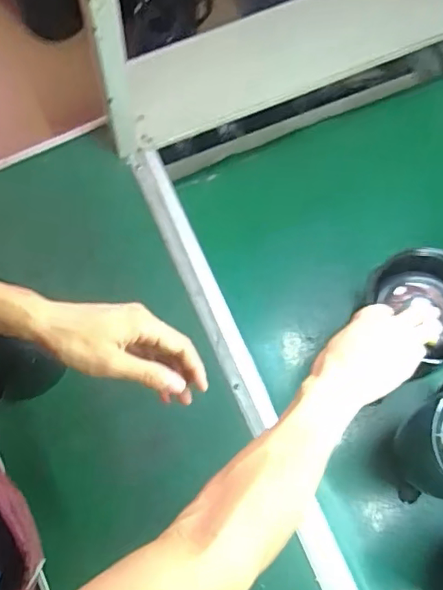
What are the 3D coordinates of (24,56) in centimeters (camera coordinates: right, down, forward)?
(-40.2, -45.8, 120.1)

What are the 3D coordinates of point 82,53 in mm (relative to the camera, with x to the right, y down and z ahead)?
(-273, -443, 1156)

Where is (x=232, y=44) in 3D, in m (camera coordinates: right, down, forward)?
(0.012, -0.354, 0.910)

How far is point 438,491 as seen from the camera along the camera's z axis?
62.3 centimetres

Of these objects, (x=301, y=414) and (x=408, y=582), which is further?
(x=408, y=582)

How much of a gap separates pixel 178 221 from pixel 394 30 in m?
0.433

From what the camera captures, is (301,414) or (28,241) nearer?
(301,414)

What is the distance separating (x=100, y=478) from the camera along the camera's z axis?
685 millimetres

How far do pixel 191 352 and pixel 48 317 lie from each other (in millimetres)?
128

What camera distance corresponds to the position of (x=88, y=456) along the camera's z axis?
69.4cm

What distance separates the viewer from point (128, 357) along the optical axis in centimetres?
45.0

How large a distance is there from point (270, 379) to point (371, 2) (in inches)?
23.31

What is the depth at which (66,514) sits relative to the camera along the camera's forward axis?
66.6cm

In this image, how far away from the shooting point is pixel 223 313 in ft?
2.517

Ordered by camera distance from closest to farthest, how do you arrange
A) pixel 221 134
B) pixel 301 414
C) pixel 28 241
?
pixel 301 414 < pixel 28 241 < pixel 221 134

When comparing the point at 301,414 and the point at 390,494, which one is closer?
the point at 301,414

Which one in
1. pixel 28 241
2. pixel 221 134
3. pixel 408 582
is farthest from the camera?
pixel 221 134

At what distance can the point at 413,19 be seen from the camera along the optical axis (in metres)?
0.931

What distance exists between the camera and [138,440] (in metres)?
0.698

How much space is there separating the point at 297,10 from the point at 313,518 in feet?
2.421

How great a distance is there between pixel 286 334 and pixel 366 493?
0.796 feet

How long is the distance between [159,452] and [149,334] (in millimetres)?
284

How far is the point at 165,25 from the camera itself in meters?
1.023
